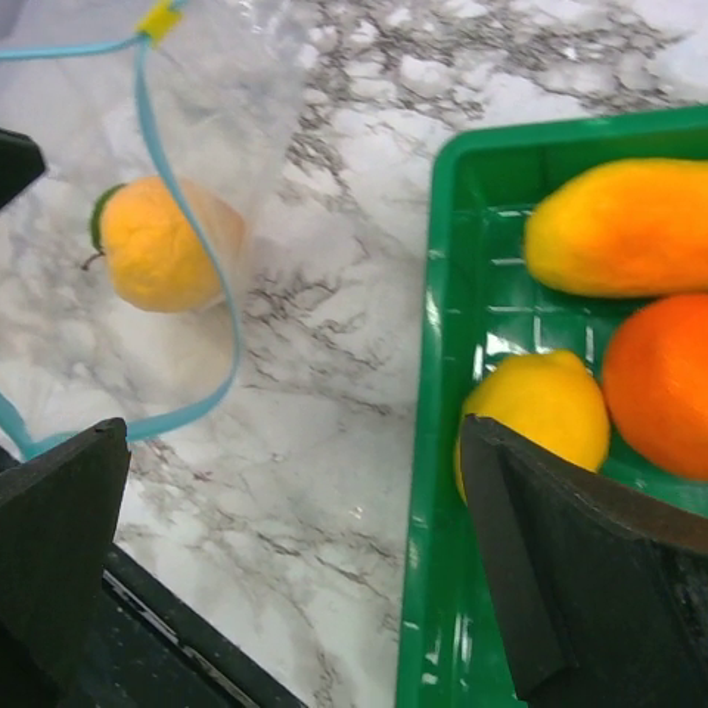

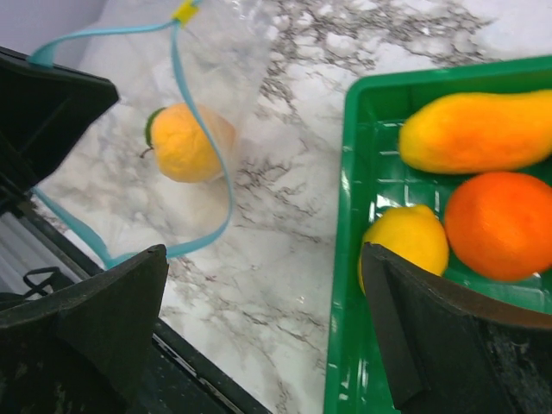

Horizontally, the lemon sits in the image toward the right.
